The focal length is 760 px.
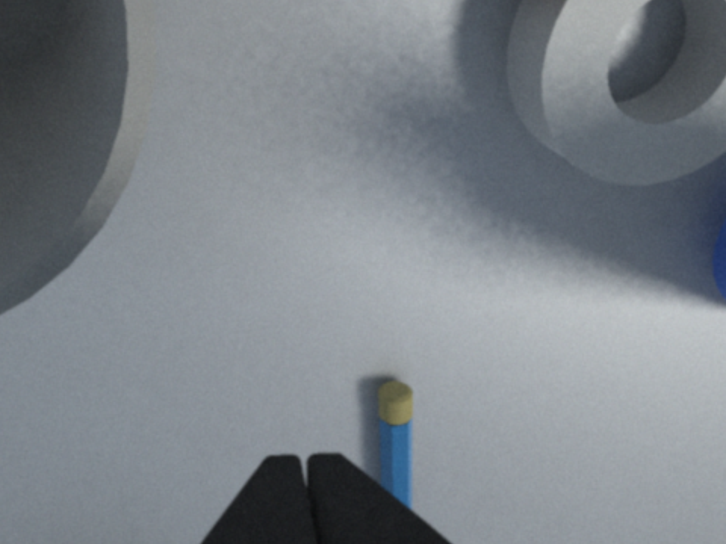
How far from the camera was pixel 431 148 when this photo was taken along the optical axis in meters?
0.205

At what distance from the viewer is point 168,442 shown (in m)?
0.227

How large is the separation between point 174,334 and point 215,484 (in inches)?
2.30

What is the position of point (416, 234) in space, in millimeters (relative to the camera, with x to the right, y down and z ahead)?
(14, -10, 216)

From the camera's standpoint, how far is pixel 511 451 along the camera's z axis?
265 millimetres

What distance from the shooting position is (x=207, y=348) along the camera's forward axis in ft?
0.706

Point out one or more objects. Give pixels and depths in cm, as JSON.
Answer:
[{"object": "pencil", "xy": [397, 438], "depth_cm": 23.7}]

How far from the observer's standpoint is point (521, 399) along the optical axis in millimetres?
255

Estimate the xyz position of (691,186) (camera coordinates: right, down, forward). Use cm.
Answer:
(9.3, -2.4, 23.2)

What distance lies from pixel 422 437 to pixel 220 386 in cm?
7.1

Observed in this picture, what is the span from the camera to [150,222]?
0.193 m

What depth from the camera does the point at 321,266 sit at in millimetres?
213

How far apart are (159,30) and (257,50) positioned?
0.024 m

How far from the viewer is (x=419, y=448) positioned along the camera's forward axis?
254 mm
